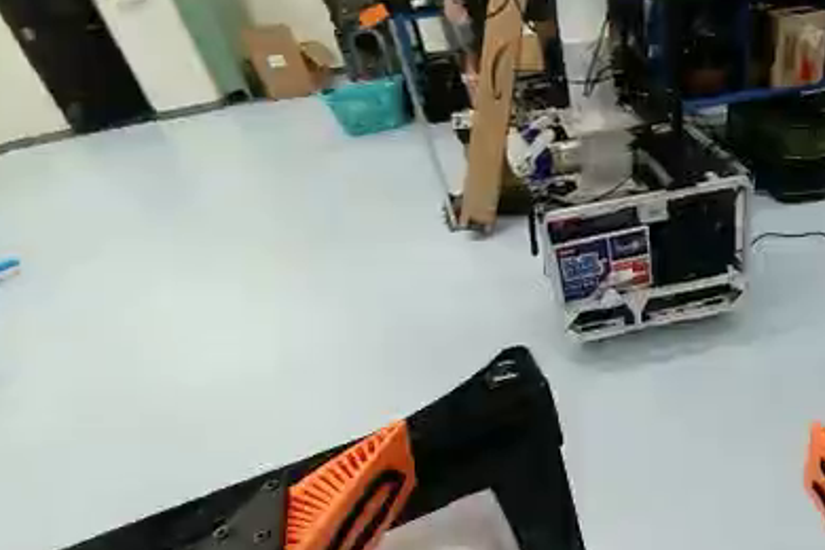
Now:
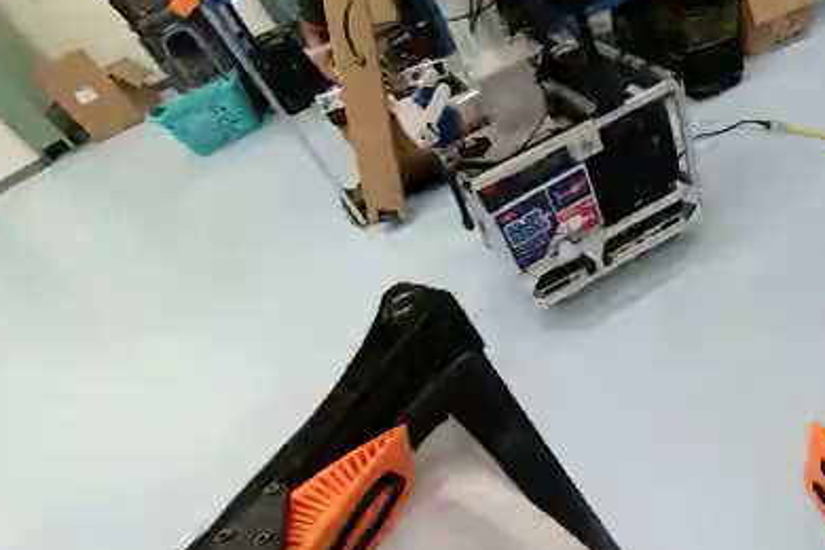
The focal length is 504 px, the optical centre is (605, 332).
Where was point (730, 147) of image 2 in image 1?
[796, 252]
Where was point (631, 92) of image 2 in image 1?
[707, 177]
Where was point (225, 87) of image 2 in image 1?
[387, 86]
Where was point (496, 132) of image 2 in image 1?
[582, 180]
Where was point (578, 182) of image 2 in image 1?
[638, 241]
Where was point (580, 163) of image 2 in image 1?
[644, 225]
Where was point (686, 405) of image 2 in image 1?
[670, 467]
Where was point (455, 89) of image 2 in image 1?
[559, 137]
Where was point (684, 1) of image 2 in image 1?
[792, 114]
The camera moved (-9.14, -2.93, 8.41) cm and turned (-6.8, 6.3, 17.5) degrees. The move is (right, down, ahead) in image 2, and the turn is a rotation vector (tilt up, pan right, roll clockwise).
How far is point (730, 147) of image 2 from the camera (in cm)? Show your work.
In image 1: (796, 252)
Lens distortion: small
Without the rotation = (796, 252) rotated by (6.8, -6.3, -17.5) degrees = (699, 148)
Parallax in x = 699 - 730 = -31 px
Pixels from centre = 699 - 605 = 94 px
Depth = (focal length × move right - pixels from centre × move ahead) / parallax = (504 × (-9.14) - 94 × 8.41) / (-31) = (-4606.56 - 790.54) / (-31) = -5397.1 / (-31) = 174.1 cm
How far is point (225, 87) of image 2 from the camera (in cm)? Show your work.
In image 1: (387, 86)
Lens distortion: small
Without the rotation = (387, 86) rotated by (6.8, -6.3, -17.5) degrees = (218, 87)
Parallax in x = 218 - 225 = -7 px, too small to triangulate
Estimated depth ≈ 316.7 cm
